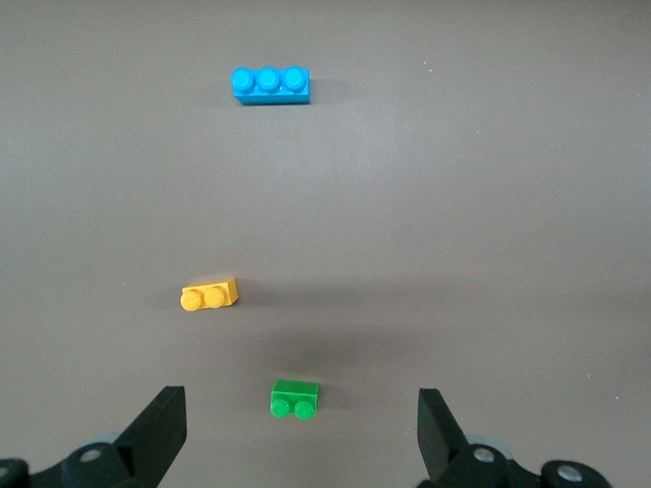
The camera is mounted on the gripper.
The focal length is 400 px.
Query: What side-to-side motion aligns the claw with the blue brick at pixel (268,85)?
Result: 2.6 inches left
Query: Can you tell how far the green brick at pixel (292,397) is from the camera?
Result: 20.9 inches
Query: How far forward of the tool tip is the yellow block, along the tool axis?
Result: 13.6 inches
Query: Left or right of the gripper: the green brick at pixel (292,397)?
Result: left
